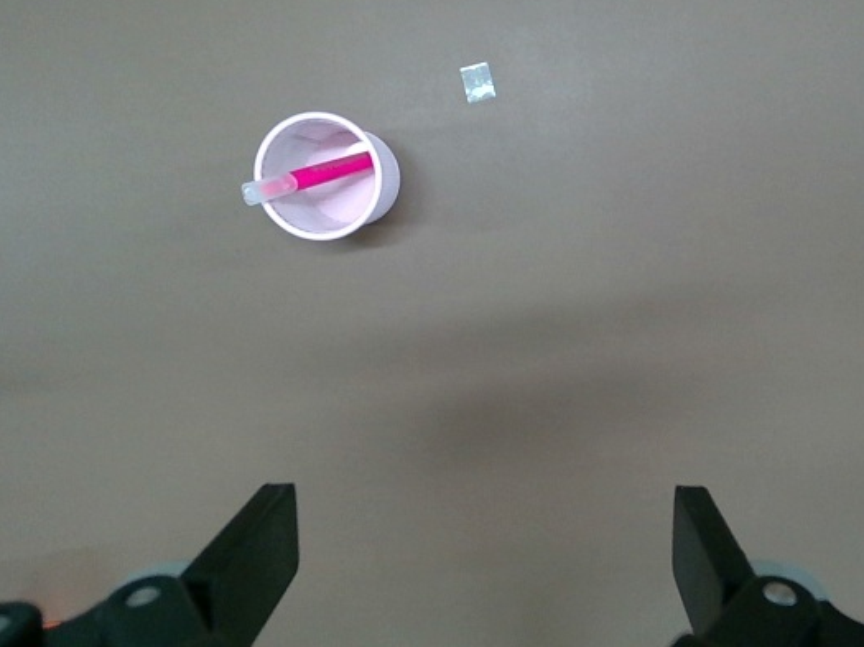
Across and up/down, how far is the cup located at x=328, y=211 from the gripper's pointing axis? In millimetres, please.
left: 159, then up: 69
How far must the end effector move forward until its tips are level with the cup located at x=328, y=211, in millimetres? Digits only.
379
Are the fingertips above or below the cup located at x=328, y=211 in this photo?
below
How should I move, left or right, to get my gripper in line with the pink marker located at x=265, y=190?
left
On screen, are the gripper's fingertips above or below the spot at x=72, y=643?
above
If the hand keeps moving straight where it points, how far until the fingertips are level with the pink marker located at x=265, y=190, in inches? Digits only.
11.2
